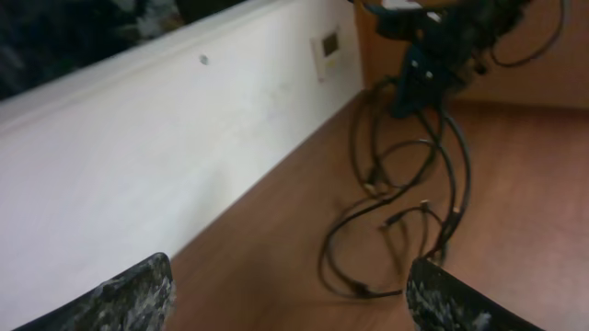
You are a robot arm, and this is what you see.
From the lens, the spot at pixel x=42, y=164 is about 43.8 cm away.
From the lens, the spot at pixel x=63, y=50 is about 157.0 cm away.
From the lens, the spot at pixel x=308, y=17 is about 79.3 cm away.
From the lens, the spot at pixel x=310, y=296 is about 50.2 cm away.
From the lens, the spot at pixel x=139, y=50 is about 53.0 cm away.
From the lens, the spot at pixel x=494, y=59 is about 78.7 cm away.
